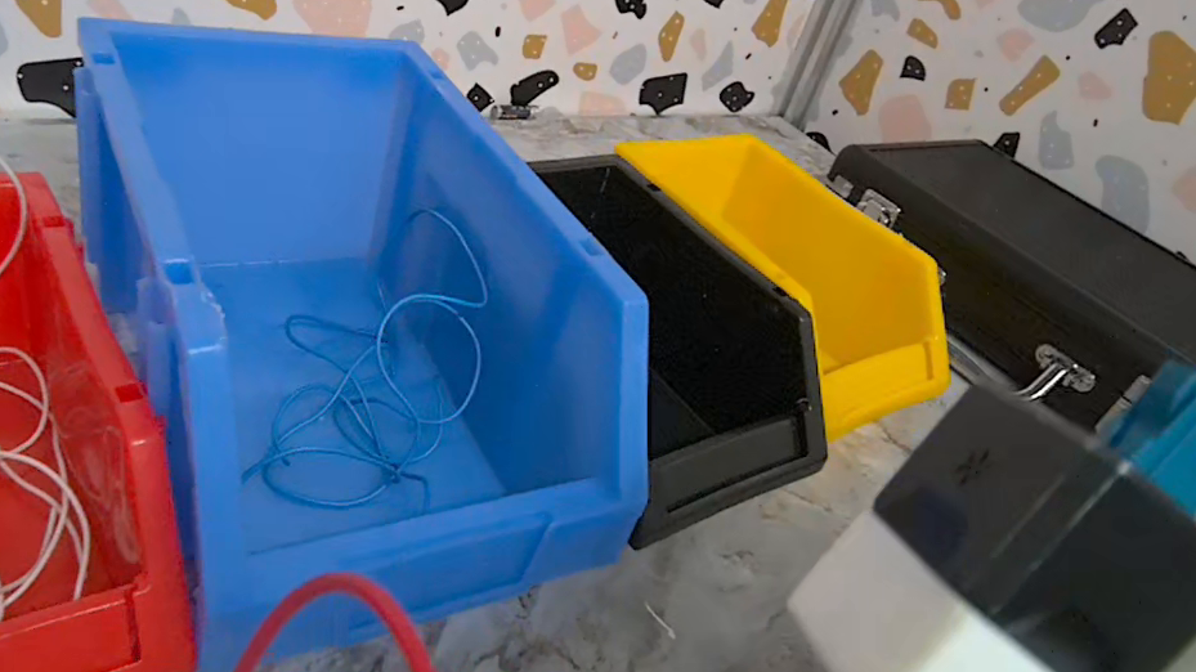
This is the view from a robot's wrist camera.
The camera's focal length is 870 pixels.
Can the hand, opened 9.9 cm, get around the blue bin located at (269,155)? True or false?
False
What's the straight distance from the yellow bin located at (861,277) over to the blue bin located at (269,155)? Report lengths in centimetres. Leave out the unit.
32.2
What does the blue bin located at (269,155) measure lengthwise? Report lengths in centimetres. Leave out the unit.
24.2
